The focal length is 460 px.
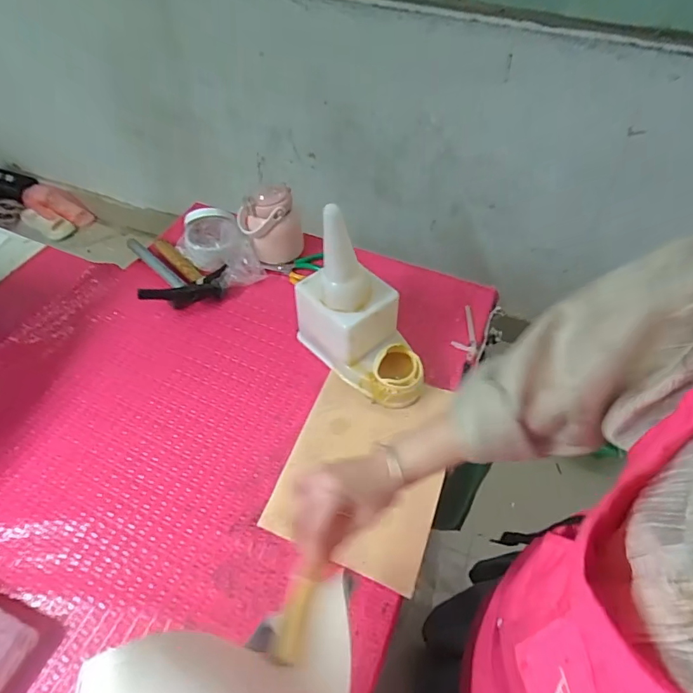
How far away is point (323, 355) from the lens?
2.327 ft

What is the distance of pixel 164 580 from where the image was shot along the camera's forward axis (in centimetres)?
53.1

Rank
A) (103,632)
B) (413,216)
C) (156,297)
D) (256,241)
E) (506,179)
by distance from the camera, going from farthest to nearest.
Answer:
1. (413,216)
2. (506,179)
3. (256,241)
4. (156,297)
5. (103,632)

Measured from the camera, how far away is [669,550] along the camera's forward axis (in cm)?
22.0

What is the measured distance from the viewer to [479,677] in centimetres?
57.6

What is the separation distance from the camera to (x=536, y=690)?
0.960 feet

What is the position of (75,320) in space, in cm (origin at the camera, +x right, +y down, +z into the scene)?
(-44.7, -4.4, 76.7)

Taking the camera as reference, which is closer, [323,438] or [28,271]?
[323,438]

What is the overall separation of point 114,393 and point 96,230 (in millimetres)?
1940

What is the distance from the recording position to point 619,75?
963 millimetres

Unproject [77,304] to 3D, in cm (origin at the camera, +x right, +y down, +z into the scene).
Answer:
(-45.1, -7.0, 77.6)

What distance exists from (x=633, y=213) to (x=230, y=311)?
115.0 cm

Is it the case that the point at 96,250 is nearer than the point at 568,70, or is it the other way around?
the point at 568,70

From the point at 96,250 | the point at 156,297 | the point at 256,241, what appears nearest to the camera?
the point at 156,297

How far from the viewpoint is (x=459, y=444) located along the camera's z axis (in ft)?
1.340

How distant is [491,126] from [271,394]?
909mm

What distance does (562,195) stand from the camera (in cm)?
126.6

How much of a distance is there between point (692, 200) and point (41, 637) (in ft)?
5.239

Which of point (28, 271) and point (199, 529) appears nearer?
point (199, 529)

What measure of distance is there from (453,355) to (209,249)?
1.528 ft

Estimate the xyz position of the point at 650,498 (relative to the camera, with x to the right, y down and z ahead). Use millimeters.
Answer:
(167, 84, 256)

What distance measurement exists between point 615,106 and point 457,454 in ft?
3.298

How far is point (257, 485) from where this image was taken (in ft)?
1.976
